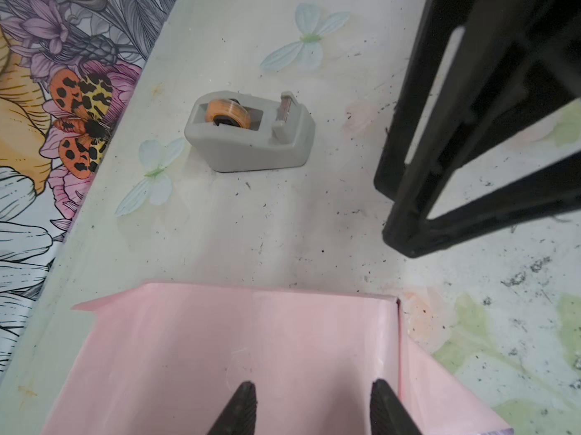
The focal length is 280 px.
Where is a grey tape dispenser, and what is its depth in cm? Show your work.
Location: (248, 134)
Endpoints: (184, 131), (314, 132)
Span in pixels = sqrt((314 - 184)**2 + (132 - 131)**2) = 130 px
True span ~ 12.5 cm
Depth = focal length * true span / span in pixels = 280 * 12.5 / 130 = 26.9 cm
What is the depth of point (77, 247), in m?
0.348
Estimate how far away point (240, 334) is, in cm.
14.4
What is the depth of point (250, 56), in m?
0.361
